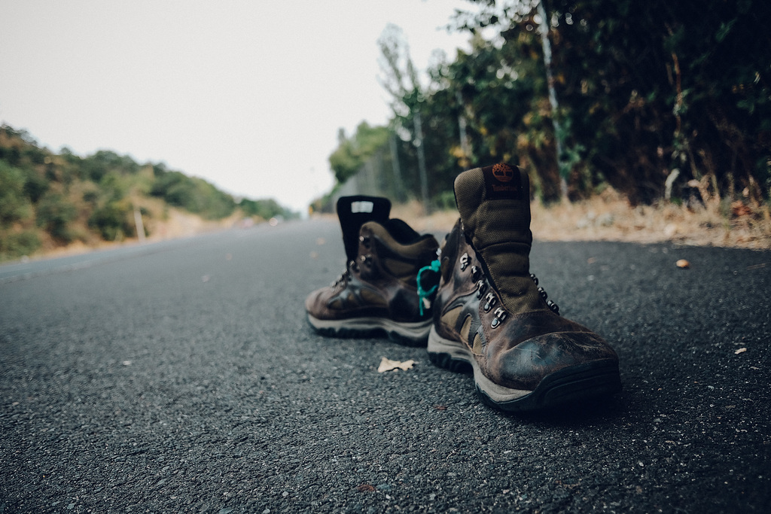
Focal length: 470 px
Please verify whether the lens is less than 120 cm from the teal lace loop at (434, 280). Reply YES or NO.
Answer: YES
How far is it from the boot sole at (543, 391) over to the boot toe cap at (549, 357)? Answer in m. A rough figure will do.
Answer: ~0.03 m
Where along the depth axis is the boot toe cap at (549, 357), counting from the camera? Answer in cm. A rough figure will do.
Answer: ~41 cm
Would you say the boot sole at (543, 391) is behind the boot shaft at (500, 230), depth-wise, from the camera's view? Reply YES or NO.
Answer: NO
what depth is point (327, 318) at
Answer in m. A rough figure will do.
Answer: ~0.72 m
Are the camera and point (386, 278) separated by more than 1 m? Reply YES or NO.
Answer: NO
